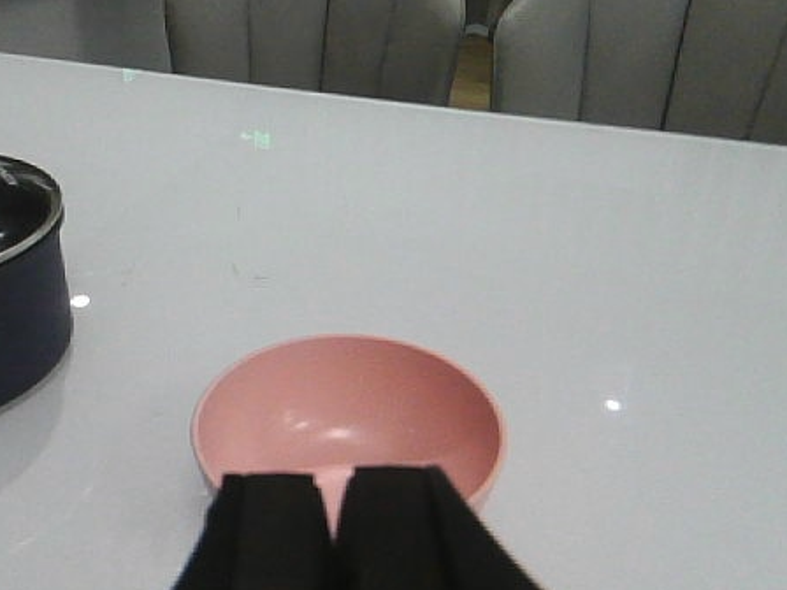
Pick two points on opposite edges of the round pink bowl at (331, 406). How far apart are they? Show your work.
Real size ≈ 13.6 cm
Edge pixels: (193, 448), (496, 408)
Size in the image = √((496 - 193)² + (448 - 408)²) = 306 px
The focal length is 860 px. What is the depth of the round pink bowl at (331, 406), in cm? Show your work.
Depth = focal length × real size / size in the image = 860 × 13.6 / 306 = 38.2 cm
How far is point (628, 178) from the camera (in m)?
0.741
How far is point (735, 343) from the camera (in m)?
0.527
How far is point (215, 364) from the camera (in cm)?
50.6
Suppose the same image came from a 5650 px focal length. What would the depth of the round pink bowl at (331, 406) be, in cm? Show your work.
Depth = focal length × real size / size in the image = 5650 × 13.6 / 306 = 251.1 cm
